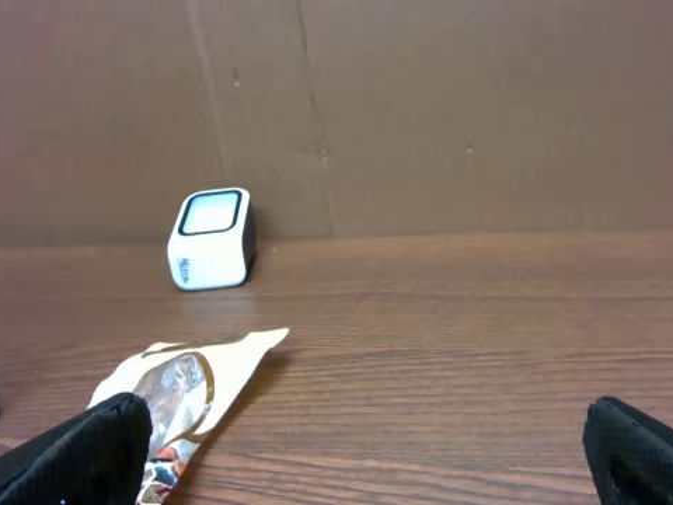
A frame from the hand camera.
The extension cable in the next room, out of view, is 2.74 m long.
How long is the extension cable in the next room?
The extension cable is 2.74 m long.
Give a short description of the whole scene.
A brown wood-grain surface sits in front of a plain brown backing board. A small white box-like object with a dark-framed panel stands near the back on the left, and a white packet with a clear window lies closer to the camera. Dark gripper fingers show at the lower left and lower right edges.
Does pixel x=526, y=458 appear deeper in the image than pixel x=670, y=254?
No
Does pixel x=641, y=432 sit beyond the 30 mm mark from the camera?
Yes
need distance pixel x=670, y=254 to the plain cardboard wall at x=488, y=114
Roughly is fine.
260 mm
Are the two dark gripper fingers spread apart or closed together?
Spread apart
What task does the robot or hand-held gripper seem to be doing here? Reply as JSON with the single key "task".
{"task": "reaching to pick up or move an item on a tabletop"}
